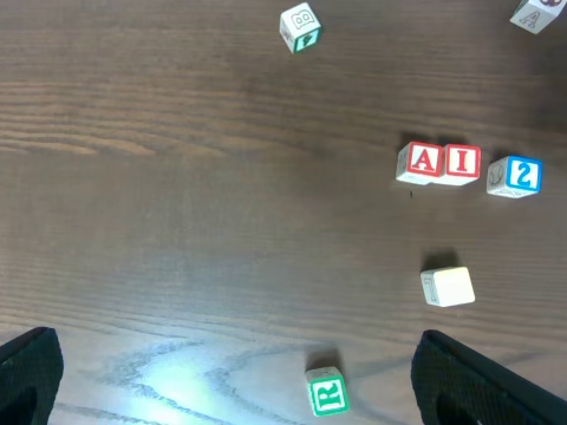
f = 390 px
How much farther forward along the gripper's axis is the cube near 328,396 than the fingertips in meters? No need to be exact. 0.15 meters
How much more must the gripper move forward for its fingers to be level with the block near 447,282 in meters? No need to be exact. 0.20 meters
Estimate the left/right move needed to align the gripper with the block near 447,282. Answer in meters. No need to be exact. 0.18 meters right
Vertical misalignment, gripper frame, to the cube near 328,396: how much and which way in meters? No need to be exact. 0.20 meters down
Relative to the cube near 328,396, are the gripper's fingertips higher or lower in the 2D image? higher
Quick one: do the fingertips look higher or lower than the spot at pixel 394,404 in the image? higher
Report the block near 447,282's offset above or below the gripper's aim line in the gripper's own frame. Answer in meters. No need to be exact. 0.13 meters down
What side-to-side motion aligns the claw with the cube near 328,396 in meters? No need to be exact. 0.08 meters right
